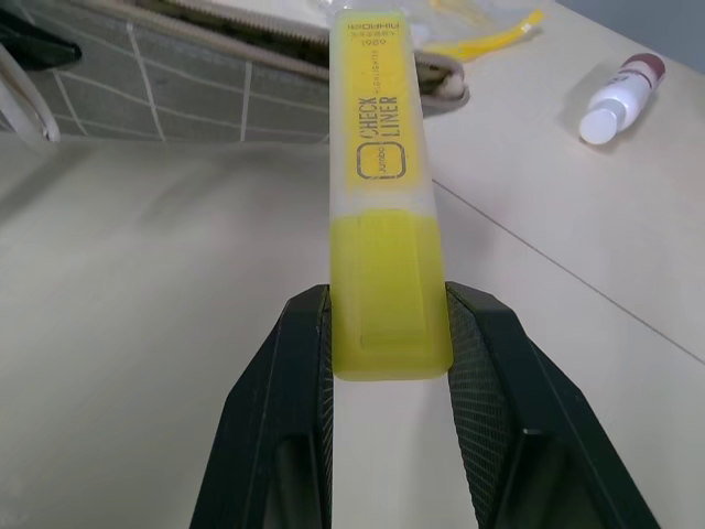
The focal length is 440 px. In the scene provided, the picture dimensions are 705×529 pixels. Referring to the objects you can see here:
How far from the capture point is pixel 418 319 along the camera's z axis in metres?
0.089

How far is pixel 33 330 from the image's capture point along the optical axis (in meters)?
0.181

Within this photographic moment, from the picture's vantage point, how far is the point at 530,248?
0.877 ft

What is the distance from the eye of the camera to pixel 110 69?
172 mm

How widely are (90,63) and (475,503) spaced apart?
19.7cm

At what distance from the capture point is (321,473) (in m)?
0.061

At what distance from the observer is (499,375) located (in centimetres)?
6.4

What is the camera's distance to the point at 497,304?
81 millimetres

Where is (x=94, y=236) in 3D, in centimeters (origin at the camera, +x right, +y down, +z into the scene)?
(-12.5, -1.4, 21.3)

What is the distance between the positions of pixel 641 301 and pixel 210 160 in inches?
10.69

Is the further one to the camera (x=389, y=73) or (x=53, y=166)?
(x=53, y=166)

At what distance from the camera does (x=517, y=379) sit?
0.208 ft

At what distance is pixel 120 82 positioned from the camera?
0.178 metres

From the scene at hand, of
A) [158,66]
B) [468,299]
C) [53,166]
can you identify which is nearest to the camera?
[468,299]

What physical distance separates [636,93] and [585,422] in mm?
398

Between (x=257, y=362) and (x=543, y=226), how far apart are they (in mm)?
259

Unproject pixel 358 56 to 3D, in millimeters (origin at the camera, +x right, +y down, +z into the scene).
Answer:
(3, -62, 128)

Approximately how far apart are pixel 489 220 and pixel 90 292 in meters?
0.225

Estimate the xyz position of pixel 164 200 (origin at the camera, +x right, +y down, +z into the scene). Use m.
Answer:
(-0.099, -0.035, 0.234)

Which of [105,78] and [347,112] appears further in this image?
[105,78]

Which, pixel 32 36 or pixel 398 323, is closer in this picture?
pixel 398 323

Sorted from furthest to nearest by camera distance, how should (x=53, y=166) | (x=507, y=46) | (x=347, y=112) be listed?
1. (x=507, y=46)
2. (x=53, y=166)
3. (x=347, y=112)
